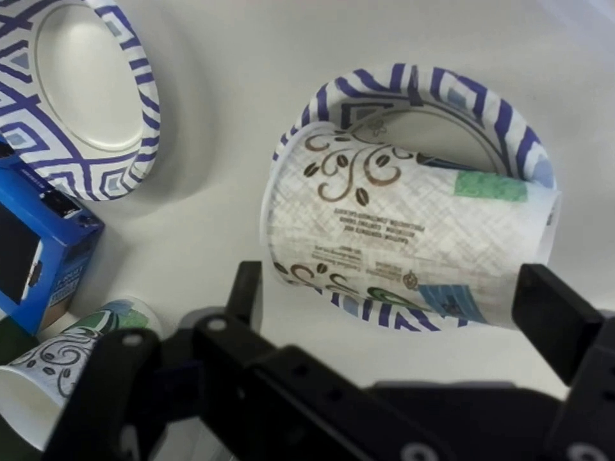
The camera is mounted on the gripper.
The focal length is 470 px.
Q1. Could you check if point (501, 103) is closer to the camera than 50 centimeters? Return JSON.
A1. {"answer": true}

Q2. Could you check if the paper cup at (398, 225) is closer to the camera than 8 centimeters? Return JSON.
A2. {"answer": false}

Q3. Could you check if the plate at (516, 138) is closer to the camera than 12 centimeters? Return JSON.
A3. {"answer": false}

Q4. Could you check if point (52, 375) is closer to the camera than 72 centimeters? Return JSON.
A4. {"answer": true}

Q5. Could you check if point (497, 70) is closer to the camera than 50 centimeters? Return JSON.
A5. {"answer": true}

